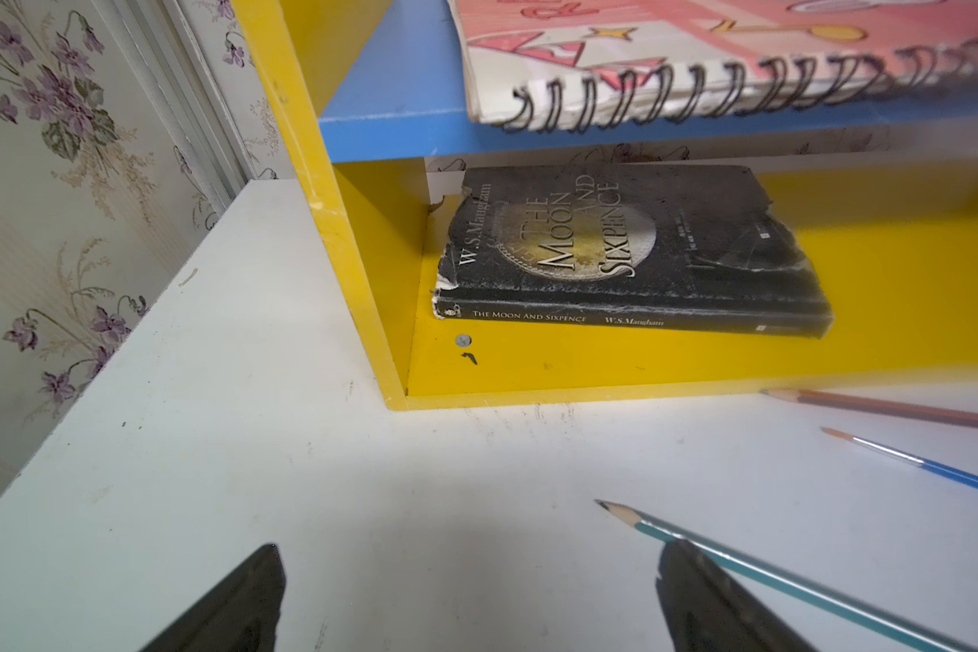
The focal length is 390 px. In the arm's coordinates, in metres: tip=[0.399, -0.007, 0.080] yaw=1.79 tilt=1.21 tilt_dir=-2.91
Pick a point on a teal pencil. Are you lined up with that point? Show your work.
Teal pencil: pixel (827, 596)
Going straight down, the gripper lands at: (485, 619)
Error right in the picture ≈ 0.132 m
Error up in the picture ≈ 0.004 m
Picture right, in the arm's axes = (cos(yaw), sin(yaw)) = (cos(1.79), sin(1.79)) = (-0.217, 0.976)
Picture up, in the arm's axes = (-sin(yaw), cos(yaw)) = (-0.976, -0.217)
Move = error right · picture right + error up · picture up = 0.132 · (-0.217, 0.976) + 0.004 · (-0.976, -0.217) = (-0.033, 0.128) m
New position = tip + move = (0.399, -0.007) + (-0.033, 0.128) = (0.366, 0.121) m
Distance to move = √((-0.033)² + 0.128²) = 0.132 m
Lined up (within 0.02 m)? 0.132 ≥ 0.02, so no
